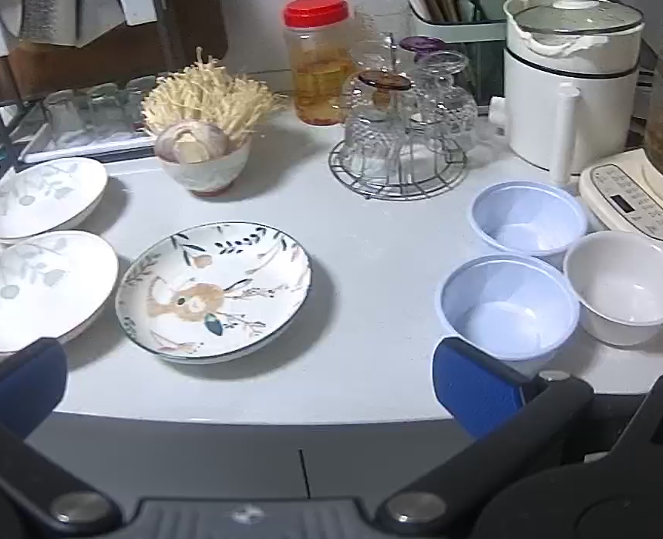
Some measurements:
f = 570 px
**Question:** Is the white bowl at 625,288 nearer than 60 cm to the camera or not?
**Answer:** Yes.

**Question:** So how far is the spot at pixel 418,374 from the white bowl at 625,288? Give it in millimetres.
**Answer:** ~223 mm

